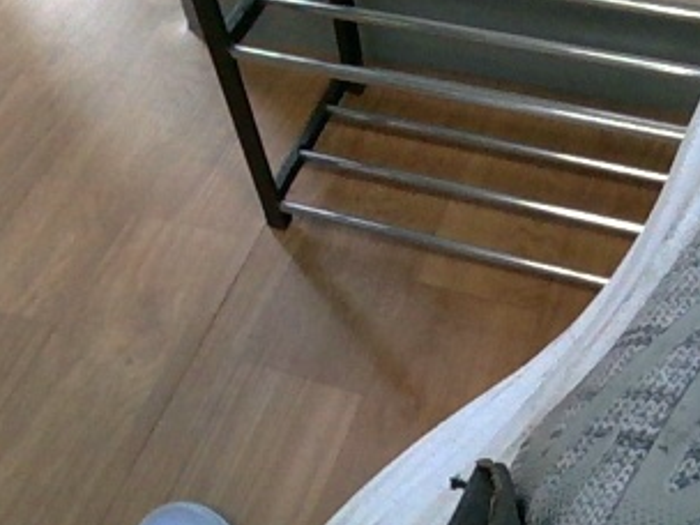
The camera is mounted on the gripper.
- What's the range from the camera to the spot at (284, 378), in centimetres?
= 78.6
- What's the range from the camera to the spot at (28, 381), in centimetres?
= 82.5
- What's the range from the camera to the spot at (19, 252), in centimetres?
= 92.2
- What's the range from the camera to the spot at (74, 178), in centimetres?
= 97.6
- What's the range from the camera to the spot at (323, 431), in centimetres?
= 74.8
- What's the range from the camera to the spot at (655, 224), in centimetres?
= 14.7
